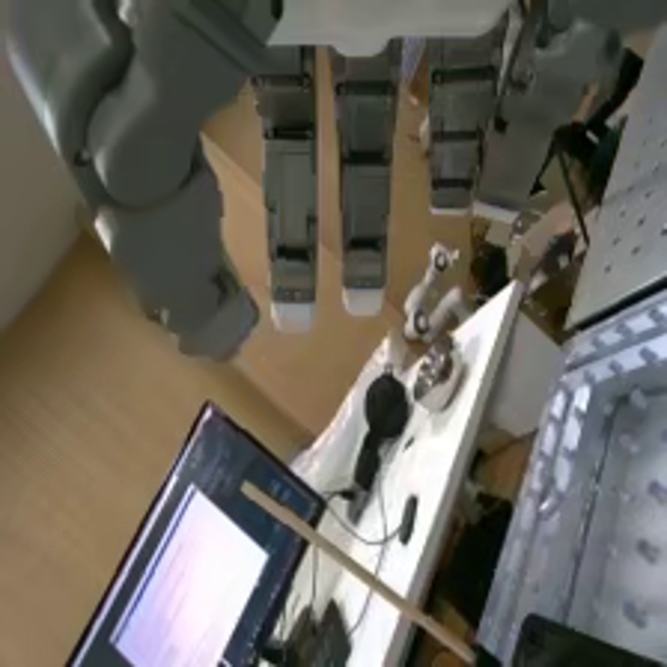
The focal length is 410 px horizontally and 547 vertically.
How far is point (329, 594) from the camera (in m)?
0.862
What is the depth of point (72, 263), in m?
2.523
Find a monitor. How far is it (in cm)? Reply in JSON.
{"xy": [195, 558], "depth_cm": 85.7}
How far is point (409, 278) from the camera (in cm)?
303.1
